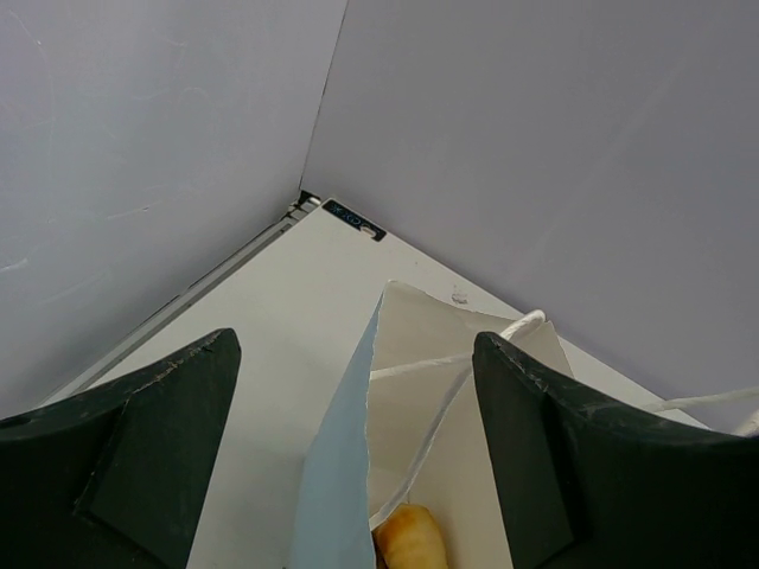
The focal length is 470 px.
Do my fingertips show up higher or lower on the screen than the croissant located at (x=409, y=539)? Higher
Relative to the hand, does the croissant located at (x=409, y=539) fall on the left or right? Right
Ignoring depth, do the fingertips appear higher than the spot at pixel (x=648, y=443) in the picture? Yes
